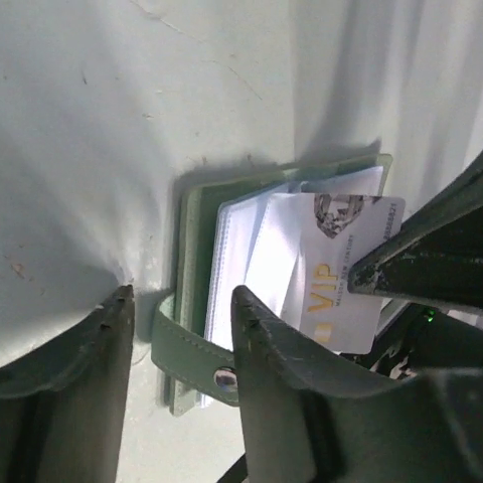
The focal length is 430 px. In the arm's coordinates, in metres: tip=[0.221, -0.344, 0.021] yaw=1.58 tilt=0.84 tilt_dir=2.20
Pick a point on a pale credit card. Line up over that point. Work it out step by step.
Pale credit card: pixel (349, 221)
Spot straight below the gripper: (152, 281)
Error right in the image ~ 0.098 m
Error up in the image ~ 0.004 m
Image right, in the arm's axes = (cos(yaw), sin(yaw)) = (cos(1.58), sin(1.58)) = (-0.009, 1.000)
Image up, in the arm's axes = (-sin(yaw), cos(yaw)) = (-1.000, -0.009)
Move = error right * image right + error up * image up = 0.098 * (-0.009, 1.000) + 0.004 * (-1.000, -0.009) = (-0.005, 0.098) m
Target = tip + move = (0.221, -0.344) + (-0.005, 0.098) = (0.216, -0.246) m
Length of the move = sqrt((-0.005)**2 + 0.098**2) = 0.098 m
Lined up to begin with (within 0.02 m)? 0.098 >= 0.02, so no
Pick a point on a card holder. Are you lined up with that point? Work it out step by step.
Card holder: pixel (195, 362)
Spot straight below the gripper: (152, 281)
Error right in the image ~ -0.002 m
Error up in the image ~ -0.021 m
Image right, in the arm's axes = (cos(yaw), sin(yaw)) = (cos(1.58), sin(1.58)) = (-0.009, 1.000)
Image up, in the arm's axes = (-sin(yaw), cos(yaw)) = (-1.000, -0.009)
Move = error right * image right + error up * image up = -0.002 * (-0.009, 1.000) + (-0.021) * (-1.000, -0.009) = (0.021, -0.002) m
Target = tip + move = (0.221, -0.344) + (0.021, -0.002) = (0.242, -0.346) m
Length of the move = sqrt(0.021**2 + (-0.002)**2) = 0.021 m
Lined up (within 0.02 m)? 0.021 >= 0.02, so no
